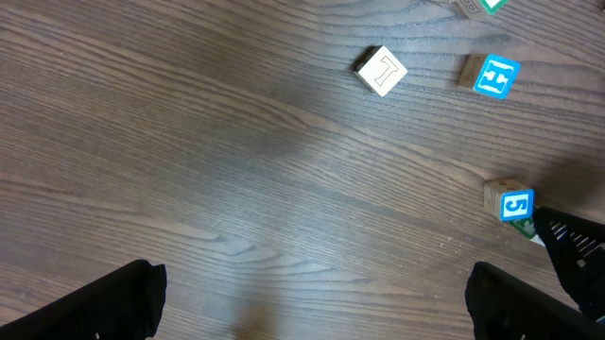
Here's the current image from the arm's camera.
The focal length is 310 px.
In the real world, how wide is the white cube seen at [381, 71]?
[a] 3.1 centimeters
[b] 1.7 centimeters
[c] 1.0 centimeters
a
distance the bright blue printed cube seen at [490, 71] and the white cube seen at [381, 71]
[a] 4.8 centimeters
[b] 2.5 centimeters
[c] 1.4 centimeters
[d] 9.0 centimeters
d
